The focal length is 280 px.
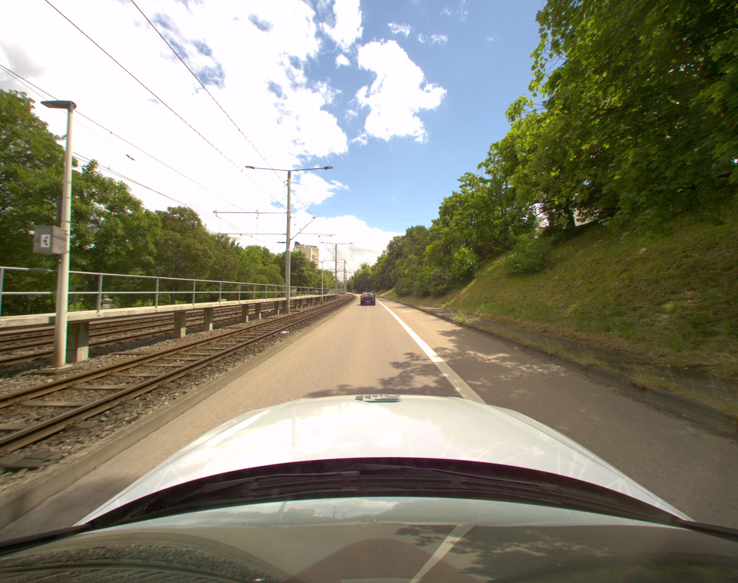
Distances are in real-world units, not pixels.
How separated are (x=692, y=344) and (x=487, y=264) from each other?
82.0 ft

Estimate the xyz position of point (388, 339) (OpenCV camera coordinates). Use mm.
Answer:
(449, 1579, 8877)

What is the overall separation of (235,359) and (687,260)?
11.9m

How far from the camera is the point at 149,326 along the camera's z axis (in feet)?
38.0

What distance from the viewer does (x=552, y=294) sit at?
1095 centimetres

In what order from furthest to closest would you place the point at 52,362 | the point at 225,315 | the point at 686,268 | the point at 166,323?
the point at 225,315 → the point at 166,323 → the point at 686,268 → the point at 52,362

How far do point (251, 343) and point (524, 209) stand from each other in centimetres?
849

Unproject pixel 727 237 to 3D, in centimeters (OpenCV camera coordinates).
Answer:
(931, -135, 728)

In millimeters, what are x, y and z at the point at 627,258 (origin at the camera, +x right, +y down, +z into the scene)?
(8832, -1067, 9642)

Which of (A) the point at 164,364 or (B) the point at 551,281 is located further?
(B) the point at 551,281

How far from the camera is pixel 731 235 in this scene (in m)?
7.20

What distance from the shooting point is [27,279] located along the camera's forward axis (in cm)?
1919

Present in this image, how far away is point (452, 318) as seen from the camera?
13.0 meters

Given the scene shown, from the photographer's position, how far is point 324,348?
760 cm

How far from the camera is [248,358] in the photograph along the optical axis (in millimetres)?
6031

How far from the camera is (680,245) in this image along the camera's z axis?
27.3 ft

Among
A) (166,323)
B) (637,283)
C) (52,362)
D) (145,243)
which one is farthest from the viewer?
(145,243)

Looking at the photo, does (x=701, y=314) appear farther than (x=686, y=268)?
No

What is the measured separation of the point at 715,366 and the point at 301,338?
30.2 feet

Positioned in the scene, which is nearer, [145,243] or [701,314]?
[701,314]

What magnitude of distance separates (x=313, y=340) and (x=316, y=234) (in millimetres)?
13476

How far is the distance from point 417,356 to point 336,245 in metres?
48.5

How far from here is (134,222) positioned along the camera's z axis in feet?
60.2
